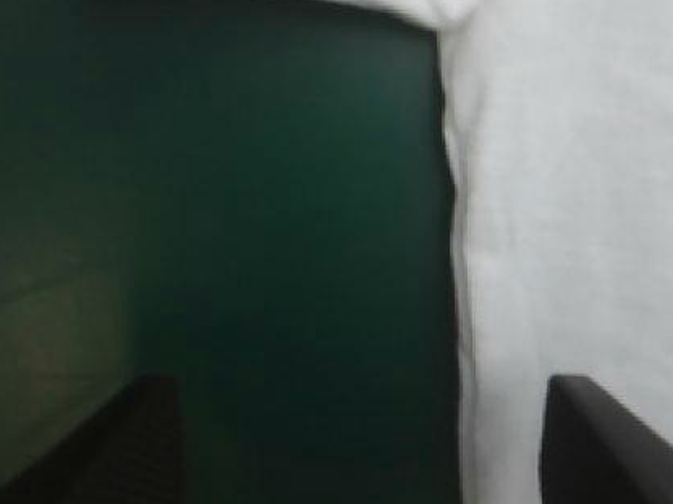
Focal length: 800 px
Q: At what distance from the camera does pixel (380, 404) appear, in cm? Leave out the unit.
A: 14.2
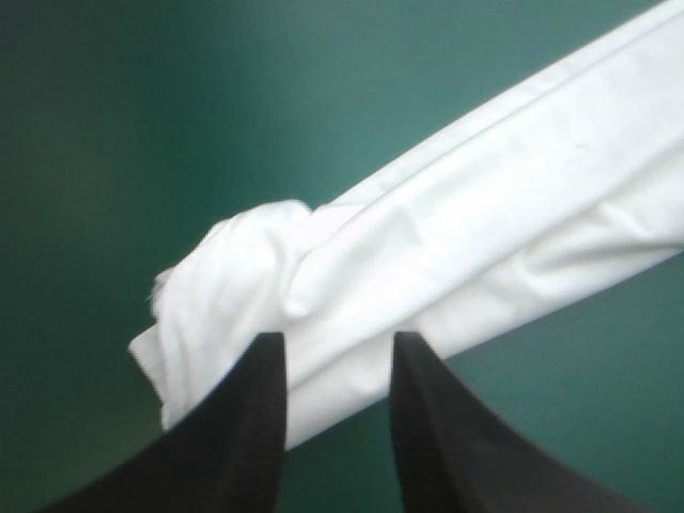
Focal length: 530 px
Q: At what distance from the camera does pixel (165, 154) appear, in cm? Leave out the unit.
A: 32.6
